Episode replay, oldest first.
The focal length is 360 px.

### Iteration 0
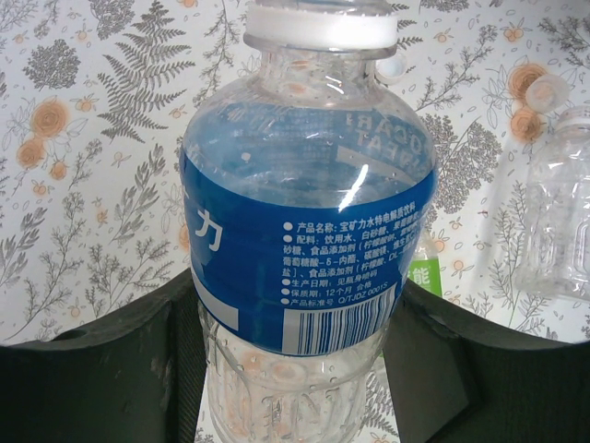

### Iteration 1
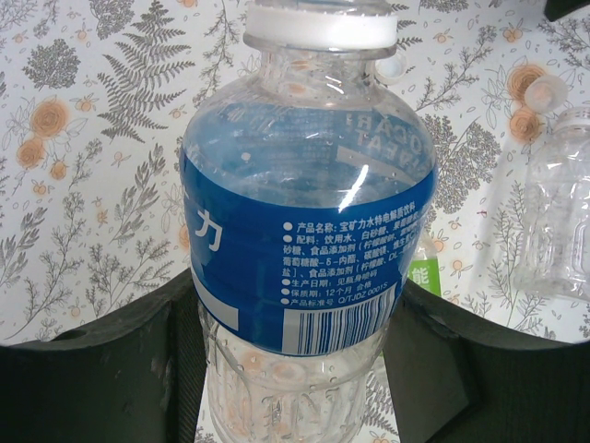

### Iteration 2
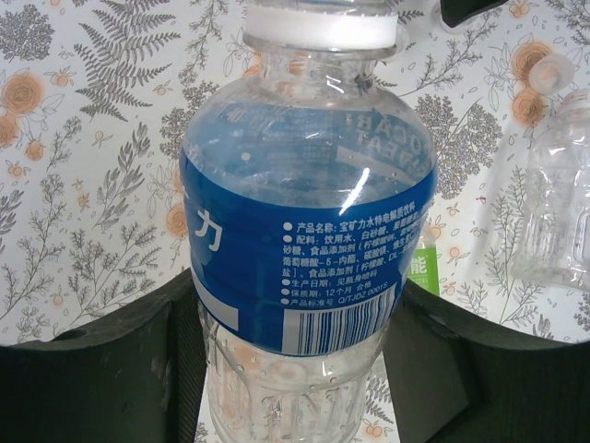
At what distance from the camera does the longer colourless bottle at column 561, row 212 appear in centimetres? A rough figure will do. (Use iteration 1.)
Estimated at 33 centimeters.

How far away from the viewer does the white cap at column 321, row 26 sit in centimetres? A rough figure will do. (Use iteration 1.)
The camera is 6 centimeters from the white cap at column 321, row 26.


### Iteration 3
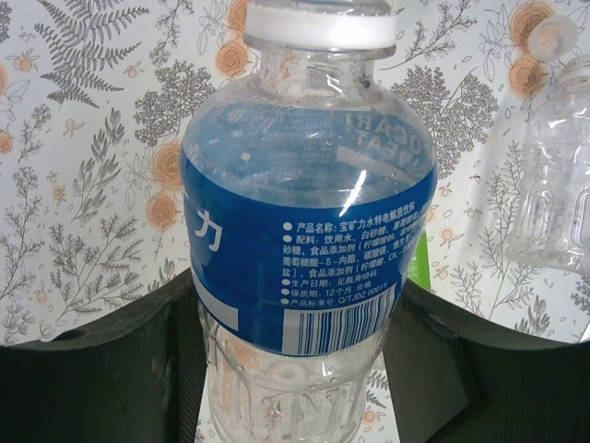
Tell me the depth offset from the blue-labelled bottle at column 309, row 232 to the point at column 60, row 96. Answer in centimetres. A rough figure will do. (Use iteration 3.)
Roughly 26 centimeters farther from the camera.

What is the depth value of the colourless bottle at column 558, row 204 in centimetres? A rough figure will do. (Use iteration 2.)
Estimated at 32 centimeters.

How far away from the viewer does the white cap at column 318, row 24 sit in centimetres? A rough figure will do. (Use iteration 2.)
6 centimeters.

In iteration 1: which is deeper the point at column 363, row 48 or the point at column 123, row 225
The point at column 123, row 225 is more distant.

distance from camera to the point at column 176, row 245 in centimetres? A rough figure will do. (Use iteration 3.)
Close to 32 centimeters.

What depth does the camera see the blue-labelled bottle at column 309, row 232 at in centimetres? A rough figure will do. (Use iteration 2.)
Looks like 7 centimeters.

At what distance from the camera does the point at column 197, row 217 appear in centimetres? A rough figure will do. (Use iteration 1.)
It's roughly 8 centimeters from the lens.

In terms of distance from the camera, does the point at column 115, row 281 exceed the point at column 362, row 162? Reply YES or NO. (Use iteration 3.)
YES.

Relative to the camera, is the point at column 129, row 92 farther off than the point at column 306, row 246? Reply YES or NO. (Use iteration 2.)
YES.

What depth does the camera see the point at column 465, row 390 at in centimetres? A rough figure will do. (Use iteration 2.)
I'd estimate 6 centimeters.

